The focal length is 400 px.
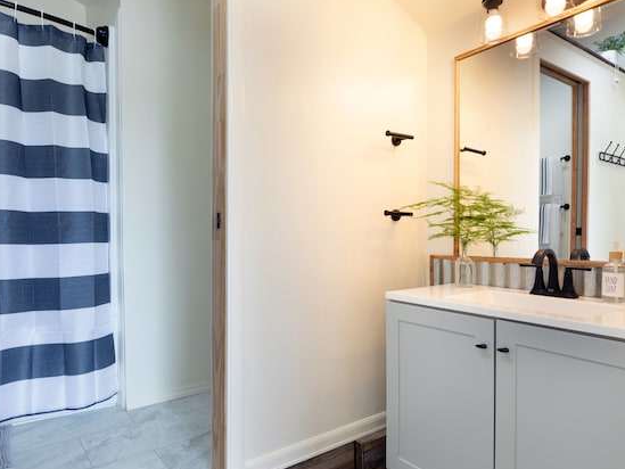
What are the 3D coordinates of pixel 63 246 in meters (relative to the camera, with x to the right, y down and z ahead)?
(-1.30, 0.06, 2.10)

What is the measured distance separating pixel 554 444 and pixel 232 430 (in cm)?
104

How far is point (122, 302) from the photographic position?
7.43 feet

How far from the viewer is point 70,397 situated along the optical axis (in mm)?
2122

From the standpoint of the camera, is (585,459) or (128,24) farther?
(128,24)

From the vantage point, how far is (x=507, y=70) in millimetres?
1790

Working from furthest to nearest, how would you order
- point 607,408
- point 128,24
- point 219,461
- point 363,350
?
point 128,24
point 363,350
point 219,461
point 607,408

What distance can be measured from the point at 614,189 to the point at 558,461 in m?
0.96

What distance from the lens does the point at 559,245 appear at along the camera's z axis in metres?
1.58

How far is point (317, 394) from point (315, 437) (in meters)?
0.18

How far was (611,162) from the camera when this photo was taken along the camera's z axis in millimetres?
1443

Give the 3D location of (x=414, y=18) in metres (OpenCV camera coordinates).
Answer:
(0.53, -1.10, 2.05)

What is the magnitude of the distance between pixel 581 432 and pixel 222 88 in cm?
154

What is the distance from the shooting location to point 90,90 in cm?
223

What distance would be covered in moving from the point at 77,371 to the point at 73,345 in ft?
0.47

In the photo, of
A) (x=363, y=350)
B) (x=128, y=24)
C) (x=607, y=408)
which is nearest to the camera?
(x=607, y=408)

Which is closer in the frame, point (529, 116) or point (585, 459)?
point (585, 459)

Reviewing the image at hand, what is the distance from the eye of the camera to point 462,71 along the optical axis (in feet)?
6.36

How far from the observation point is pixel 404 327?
5.01 feet

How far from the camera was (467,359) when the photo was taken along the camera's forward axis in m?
1.31

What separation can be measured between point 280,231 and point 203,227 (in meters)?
1.11

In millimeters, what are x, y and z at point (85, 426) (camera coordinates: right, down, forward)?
(-1150, 975, 2038)

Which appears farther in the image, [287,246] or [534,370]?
[287,246]
